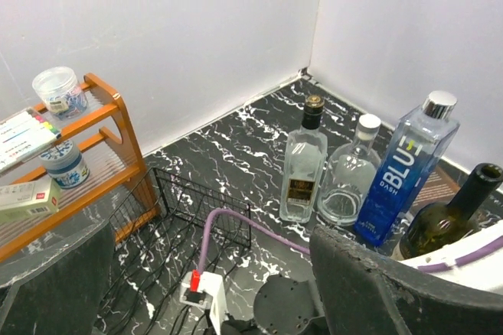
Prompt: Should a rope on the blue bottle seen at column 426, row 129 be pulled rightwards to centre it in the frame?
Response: no

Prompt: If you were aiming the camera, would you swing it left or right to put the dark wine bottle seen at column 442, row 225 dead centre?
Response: right

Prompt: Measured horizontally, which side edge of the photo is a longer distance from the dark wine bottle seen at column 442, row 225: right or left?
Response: left

